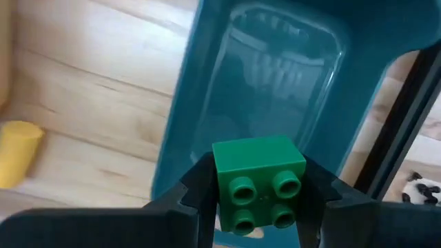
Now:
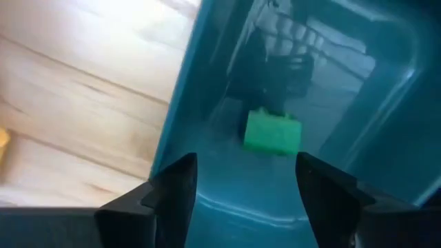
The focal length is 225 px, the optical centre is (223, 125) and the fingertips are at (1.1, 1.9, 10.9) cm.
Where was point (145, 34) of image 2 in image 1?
[142, 44]
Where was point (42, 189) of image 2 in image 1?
[66, 179]
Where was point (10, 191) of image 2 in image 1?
[40, 184]
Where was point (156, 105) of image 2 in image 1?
[155, 96]
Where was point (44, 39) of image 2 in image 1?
[70, 55]
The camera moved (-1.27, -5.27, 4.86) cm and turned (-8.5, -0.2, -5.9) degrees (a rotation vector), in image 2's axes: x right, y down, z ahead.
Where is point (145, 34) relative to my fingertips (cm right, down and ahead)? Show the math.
Match in image 1: (142, 44)
Lens distortion: small
Without the rotation = (142, 44) rotated by (8.5, 0.2, 5.9) degrees = (148, -5)
Shift in y = -5 − 34 = -39 px
Pixels from centre = -5 − 125 = -130 px
Depth = (focal length × move down − pixels from centre × move ahead) ÷ shift = (225 × (-5.27) − (-130) × 4.86) ÷ (-39) = (-1185.75 − (-631.8)) ÷ (-39) = -553.95 ÷ (-39) = 14.2 cm
Right of the camera = (x − centre x) × depth ÷ focal length = (145 − 223) × 14.2 ÷ 225 = -4.9 cm
Down from the camera = (y − centre y) × depth ÷ focal length = (34 − 125) × 14.2 ÷ 225 = -5.7 cm
Offset = (right, down, depth) − fingertips = (-4.9, -5.7, 14.2) − (1.1, 1.9, 10.9) = (-6.0, -7.6, 3.3) cm
Would the fingertips close on that exact spot? no
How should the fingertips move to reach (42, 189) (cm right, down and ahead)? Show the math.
Match in image 1: (66, 179)
Lens distortion: small
Without the rotation = (66, 179) rotated by (8.5, 0.2, 5.9) degrees = (67, 129)
Shift in y = 129 − 189 = -60 px
Pixels from centre = 129 − 125 = 4 px
Depth = (focal length × move down − pixels from centre × move ahead) ÷ shift = (225 × (-5.27) − 4 × 4.86) ÷ (-60) = (-1185.75 − 19.44) ÷ (-60) = -1205.19 ÷ (-60) = 20.1 cm
Right of the camera ≈ -16.5 cm
Down from the camera ≈ 5.9 cm
Offset = (right, down, depth) − fingertips = (-16.5, 5.9, 20.1) − (1.1, 1.9, 10.9) = (-17.6, 4.0, 9.2) cm
Would the fingertips close on that exact spot? no
